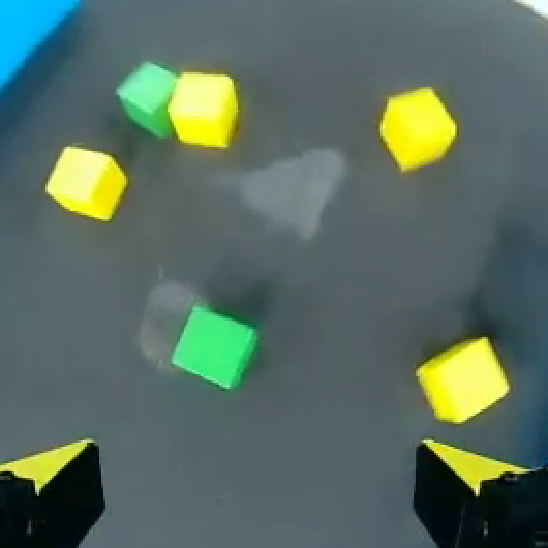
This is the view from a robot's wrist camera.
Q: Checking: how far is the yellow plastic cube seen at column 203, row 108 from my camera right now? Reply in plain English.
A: In camera coordinates, the yellow plastic cube seen at column 203, row 108 has a depth of 223 mm.
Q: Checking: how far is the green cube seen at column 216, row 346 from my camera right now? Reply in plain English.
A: In camera coordinates, the green cube seen at column 216, row 346 has a depth of 193 mm.
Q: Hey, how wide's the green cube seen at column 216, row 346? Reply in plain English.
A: From the image, the width of the green cube seen at column 216, row 346 is estimated at 32 mm.
